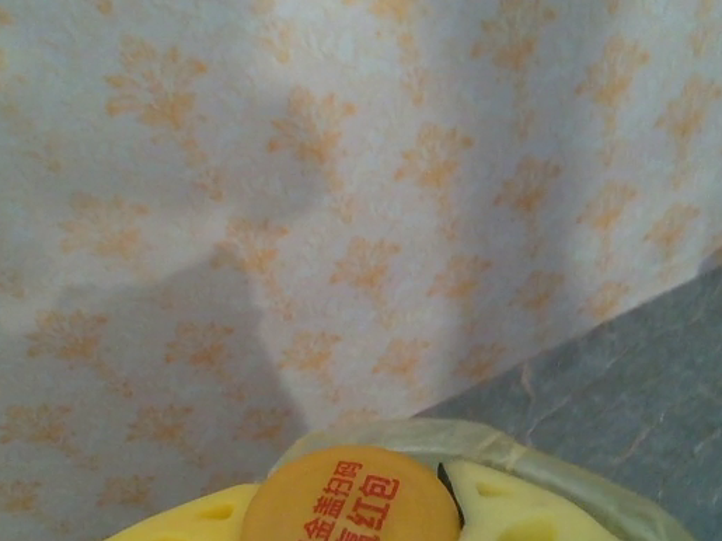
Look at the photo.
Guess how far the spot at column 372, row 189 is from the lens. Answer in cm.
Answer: 39.1 cm
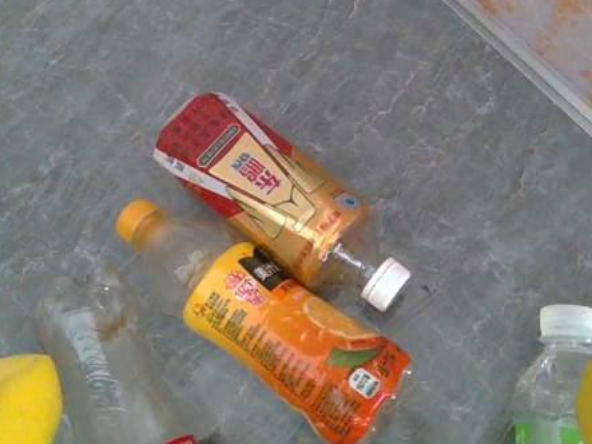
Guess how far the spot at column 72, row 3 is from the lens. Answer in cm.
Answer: 48.0 cm
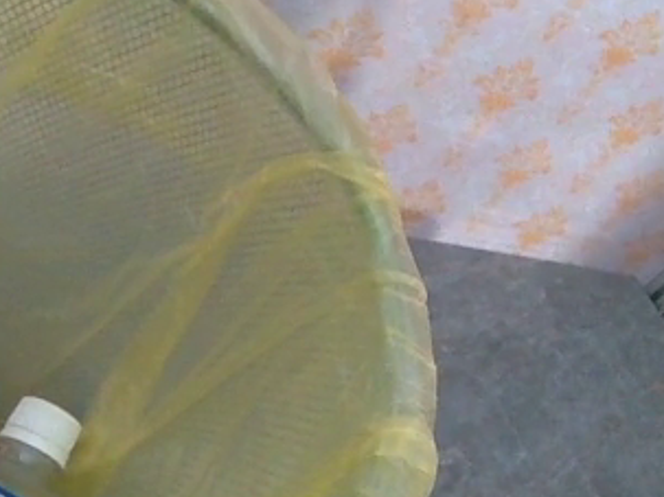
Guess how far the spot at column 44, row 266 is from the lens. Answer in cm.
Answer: 33.4 cm
